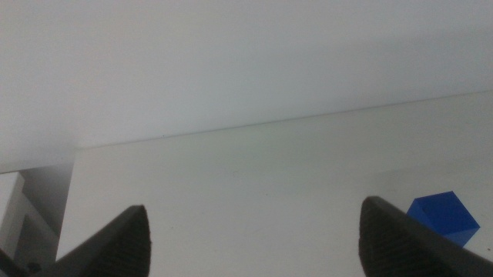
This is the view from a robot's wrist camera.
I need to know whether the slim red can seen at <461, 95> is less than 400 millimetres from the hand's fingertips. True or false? not in the image
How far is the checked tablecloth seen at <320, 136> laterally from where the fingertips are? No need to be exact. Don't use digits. not visible
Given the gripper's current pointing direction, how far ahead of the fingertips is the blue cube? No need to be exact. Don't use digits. two hundred nine millimetres
